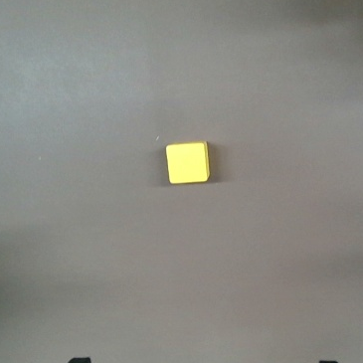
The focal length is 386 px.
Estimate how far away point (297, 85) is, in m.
0.52
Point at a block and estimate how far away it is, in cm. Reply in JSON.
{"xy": [188, 162], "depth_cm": 50.0}
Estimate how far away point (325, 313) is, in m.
0.61
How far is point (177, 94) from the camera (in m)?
0.52
